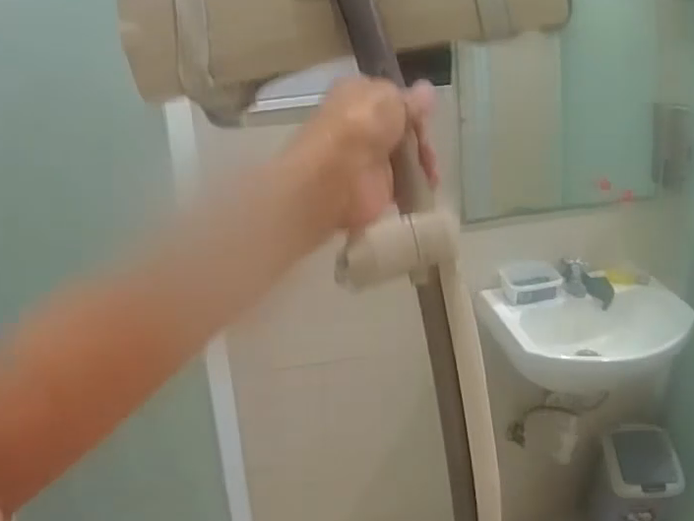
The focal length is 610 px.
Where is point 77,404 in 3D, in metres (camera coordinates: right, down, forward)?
(-0.112, 0.062, 0.233)

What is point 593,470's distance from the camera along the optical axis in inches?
64.79

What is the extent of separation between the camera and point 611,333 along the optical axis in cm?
136.1

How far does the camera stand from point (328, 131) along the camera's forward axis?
0.291 meters

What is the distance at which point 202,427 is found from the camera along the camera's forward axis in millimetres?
1291

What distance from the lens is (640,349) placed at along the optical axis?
1.328 metres

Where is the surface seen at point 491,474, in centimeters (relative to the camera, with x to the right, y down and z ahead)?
(8.7, 12.1, 32.9)

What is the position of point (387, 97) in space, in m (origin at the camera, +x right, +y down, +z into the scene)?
(0.022, -0.083, 0.304)

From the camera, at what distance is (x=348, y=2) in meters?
0.365

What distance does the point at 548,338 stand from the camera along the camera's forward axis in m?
1.323

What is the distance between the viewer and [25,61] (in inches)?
33.78

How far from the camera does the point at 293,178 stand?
282 mm
